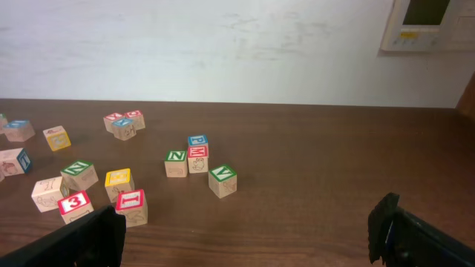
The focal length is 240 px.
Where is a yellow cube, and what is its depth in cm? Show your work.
Position in the image: (56, 136)
Edges: (53, 127), (60, 148)
Size in pixels = √((60 - 53)² + (148 - 127)²) = 22 px
Physical size ≈ 4.0 cm
Distance from the camera = focal length · physical size / size in pixels = 240 · 4.0 / 22 = 43.6 cm
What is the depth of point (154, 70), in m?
0.590
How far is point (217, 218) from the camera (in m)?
0.306
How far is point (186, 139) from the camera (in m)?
0.467
